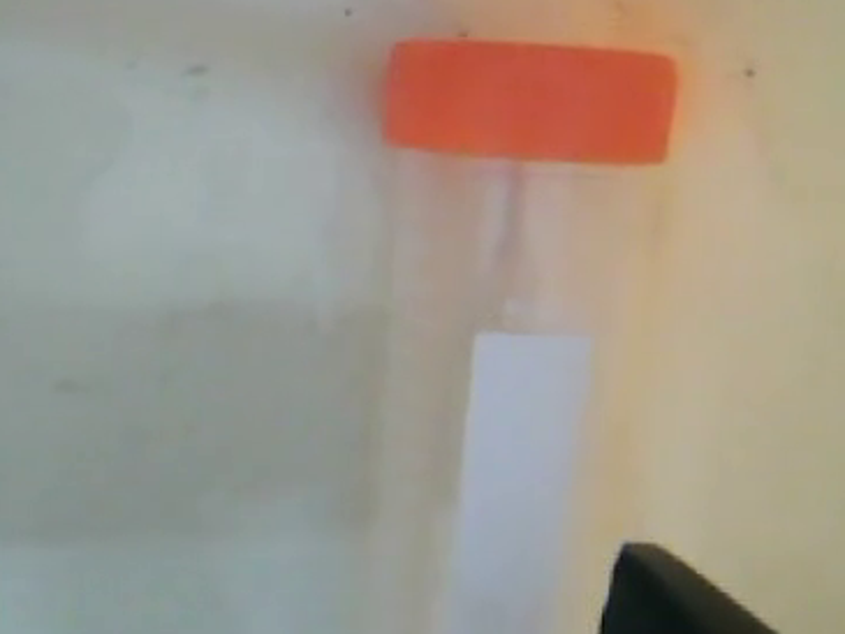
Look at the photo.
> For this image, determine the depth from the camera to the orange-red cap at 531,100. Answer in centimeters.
Depth: 13.0 cm.
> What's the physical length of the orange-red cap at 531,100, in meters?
That's around 0.035 m.
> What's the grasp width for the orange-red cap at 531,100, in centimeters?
Approximately 1.3 cm.
